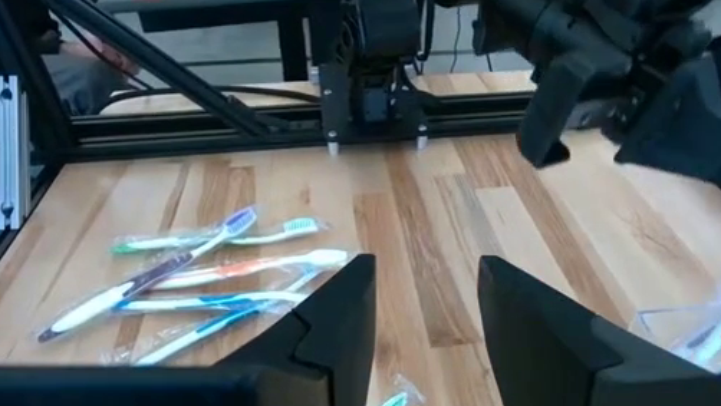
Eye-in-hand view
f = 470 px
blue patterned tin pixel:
no blue patterned tin in view
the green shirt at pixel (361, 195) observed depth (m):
not found
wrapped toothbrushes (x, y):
(196, 279)
